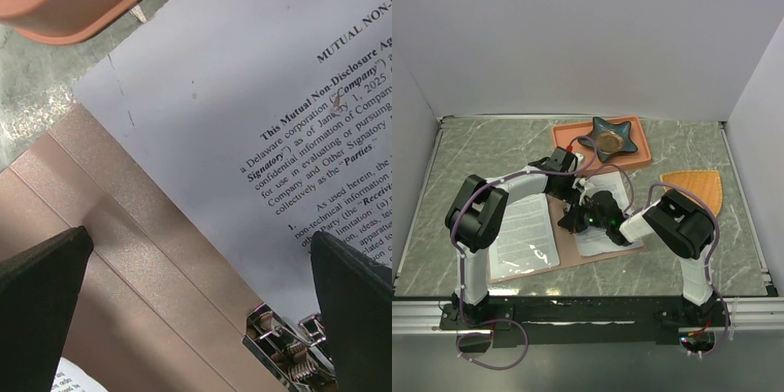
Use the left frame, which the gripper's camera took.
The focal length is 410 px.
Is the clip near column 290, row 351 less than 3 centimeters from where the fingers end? no
